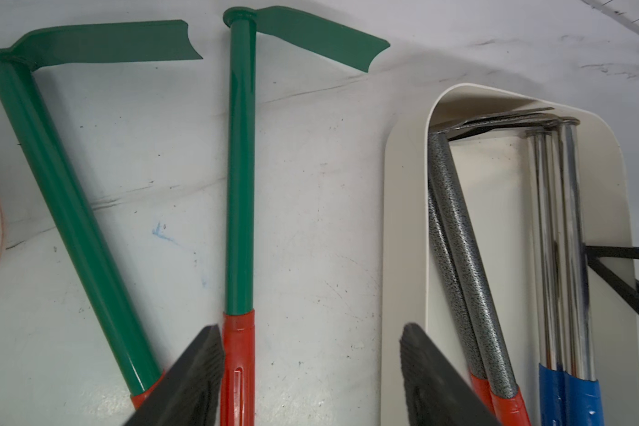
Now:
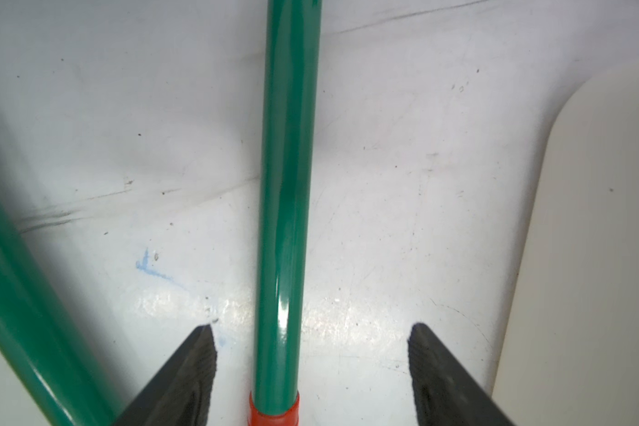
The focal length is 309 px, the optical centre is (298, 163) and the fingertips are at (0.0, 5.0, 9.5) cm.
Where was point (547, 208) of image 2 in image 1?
[389, 190]
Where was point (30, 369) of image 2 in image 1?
[99, 301]
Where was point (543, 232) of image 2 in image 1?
[390, 204]
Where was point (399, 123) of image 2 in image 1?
[303, 147]
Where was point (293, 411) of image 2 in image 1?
[251, 315]
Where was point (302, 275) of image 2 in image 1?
[252, 237]
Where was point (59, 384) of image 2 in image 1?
[113, 310]
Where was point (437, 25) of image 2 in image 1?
[317, 98]
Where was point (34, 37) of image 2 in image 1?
[106, 106]
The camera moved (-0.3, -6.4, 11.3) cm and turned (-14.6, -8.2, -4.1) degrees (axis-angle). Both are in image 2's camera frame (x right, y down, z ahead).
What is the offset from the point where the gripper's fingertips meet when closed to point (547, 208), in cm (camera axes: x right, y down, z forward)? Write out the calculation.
Same point in image 1: (389, 190)
Lens distortion: small
Corrected for the turn = (389, 190) rotated by (14.6, 8.2, 4.1) degrees = (441, 119)
Parallax in x = 441 − 547 = -106 px
Pixels from centre = 441 − 298 = 143 px
Depth = (focal length × move right − pixels from centre × move ahead) ÷ parallax = (309 × (-0.3) − 143 × 11.3) ÷ (-106) = (-92.7 − 1615.9) ÷ (-106) = -1708.6 ÷ (-106) = 16.1 cm
Right of the camera ≈ 12.9 cm
Down from the camera ≈ 2.2 cm
Offset = (right, down, depth) − fingertips = (12.9, 2.2, 16.1) − (0.0, 5.0, 9.5) = (12.9, -2.8, 6.6) cm
Between the fingers? no
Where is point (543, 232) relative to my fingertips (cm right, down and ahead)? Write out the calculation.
Same point in image 1: (390, 204)
Lens distortion: small
Corrected for the turn = (390, 204) rotated by (14.6, 8.2, 4.1) degrees = (440, 133)
Parallax in x = 440 − 543 = -103 px
Pixels from centre = 440 − 298 = 142 px
Depth = (focal length × move right − pixels from centre × move ahead) ÷ parallax = (309 × (-0.3) − 142 × 11.3) ÷ (-103) = (-92.7 − 1604.6) ÷ (-103) = -1697.3 ÷ (-103) = 16.5 cm
Right of the camera ≈ 13.1 cm
Down from the camera ≈ 3.5 cm
Offset = (right, down, depth) − fingertips = (13.1, 3.5, 16.5) − (0.0, 5.0, 9.5) = (13.1, -1.5, 7.0) cm
Between the fingers? no
